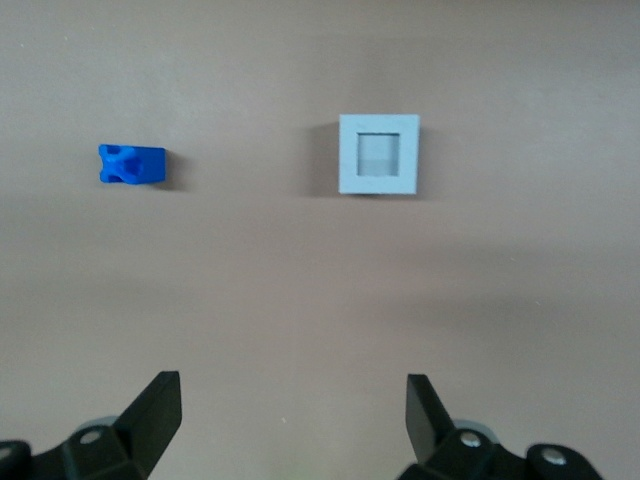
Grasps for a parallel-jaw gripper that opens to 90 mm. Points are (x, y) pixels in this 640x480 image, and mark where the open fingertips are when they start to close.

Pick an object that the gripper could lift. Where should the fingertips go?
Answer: [[116, 133], [127, 194]]

